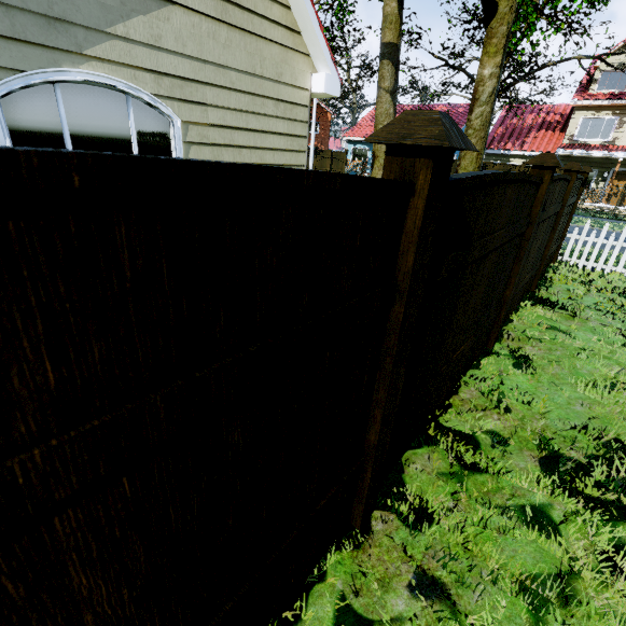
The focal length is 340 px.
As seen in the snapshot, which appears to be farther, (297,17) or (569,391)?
(297,17)

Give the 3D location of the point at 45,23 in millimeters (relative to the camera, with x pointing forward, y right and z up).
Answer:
(3420, -2604, 2825)

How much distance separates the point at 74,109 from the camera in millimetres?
3835

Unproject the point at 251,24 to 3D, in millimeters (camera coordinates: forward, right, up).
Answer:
(5059, -885, 4177)

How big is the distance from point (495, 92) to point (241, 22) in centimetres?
498

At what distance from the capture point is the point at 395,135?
1.25m

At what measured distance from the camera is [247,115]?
546 centimetres

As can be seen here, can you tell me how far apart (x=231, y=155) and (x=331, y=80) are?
8.08 ft

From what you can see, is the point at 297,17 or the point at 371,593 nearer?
the point at 371,593

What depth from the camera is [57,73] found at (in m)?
3.60

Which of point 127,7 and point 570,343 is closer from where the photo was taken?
point 127,7

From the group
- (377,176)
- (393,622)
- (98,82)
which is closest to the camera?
(393,622)

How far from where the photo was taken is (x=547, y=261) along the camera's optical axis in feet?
25.5

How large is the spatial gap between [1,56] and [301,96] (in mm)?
4219

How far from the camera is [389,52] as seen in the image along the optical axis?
12.6m

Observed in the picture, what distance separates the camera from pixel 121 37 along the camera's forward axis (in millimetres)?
3919

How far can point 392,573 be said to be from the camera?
1.91 metres

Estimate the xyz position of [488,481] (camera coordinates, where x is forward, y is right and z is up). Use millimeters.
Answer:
(2530, 1303, -1247)

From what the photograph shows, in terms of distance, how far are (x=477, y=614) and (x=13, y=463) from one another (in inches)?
85.3

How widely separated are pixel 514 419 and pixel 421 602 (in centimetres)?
197

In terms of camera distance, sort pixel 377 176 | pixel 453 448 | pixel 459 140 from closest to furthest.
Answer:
1. pixel 459 140
2. pixel 453 448
3. pixel 377 176

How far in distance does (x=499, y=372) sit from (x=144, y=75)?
5.37 metres

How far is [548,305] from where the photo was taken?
19.3 feet
